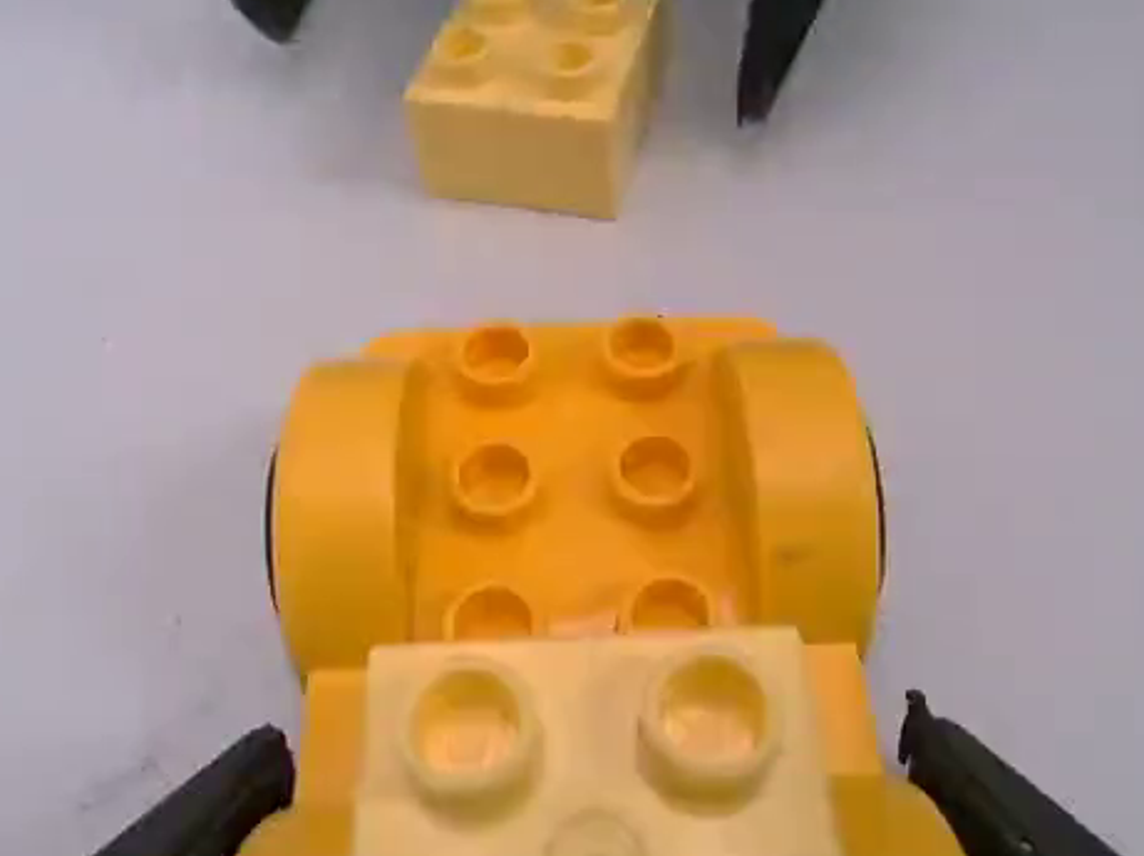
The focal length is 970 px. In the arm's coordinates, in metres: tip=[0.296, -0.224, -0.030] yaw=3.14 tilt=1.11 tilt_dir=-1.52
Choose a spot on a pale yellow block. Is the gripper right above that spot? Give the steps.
Pale yellow block: pixel (601, 817)
Going straight down, the gripper lands at: (604, 777)
Error right in the picture ≈ 0.003 m
Error up in the picture ≈ -0.012 m
Picture right, in the arm's axes = (cos(yaw), sin(yaw)) = (cos(3.14), sin(3.14)) = (-1.000, 0.002)
Picture up, in the arm's axes = (-sin(yaw), cos(yaw)) = (-0.002, -1.000)
Move = error right × picture right + error up × picture up = 0.003 × (-1.000, 0.002) + (-0.012) × (-0.002, -1.000) = (-0.003, 0.012) m
Target = tip + move = (0.296, -0.224) + (-0.003, 0.012) = (0.293, -0.212) m
Length of the move = √((-0.003)² + 0.012²) = 0.012 m
Lined up (within 0.02 m)? 0.012 < 0.02, so yes
